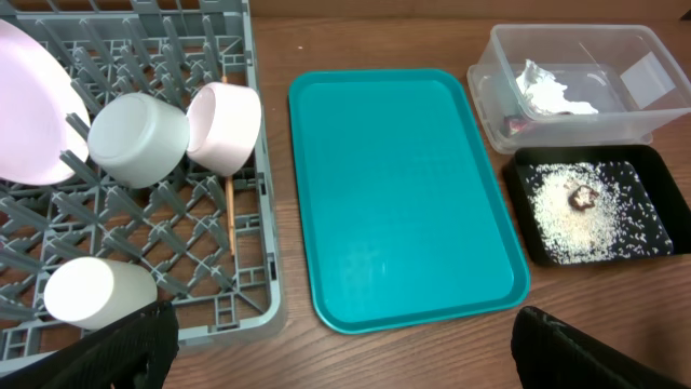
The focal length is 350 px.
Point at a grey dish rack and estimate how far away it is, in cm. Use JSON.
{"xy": [152, 50], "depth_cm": 55.7}
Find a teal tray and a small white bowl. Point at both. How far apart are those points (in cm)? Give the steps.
Teal tray: at (416, 260), depth ≈ 48.5 cm
Small white bowl: at (224, 112), depth ≈ 39.3 cm
Offset across the image ≈ 29.7 cm
Depth offset = 48.5 - 39.3 = 9.2 cm
Straight-line distance = sqrt(offset across the image^2 + depth offset^2) = sqrt(29.7^2 + 9.2^2) = 31.1 cm
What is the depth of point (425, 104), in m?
0.603
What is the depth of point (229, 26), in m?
0.563
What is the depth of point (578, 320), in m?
0.483
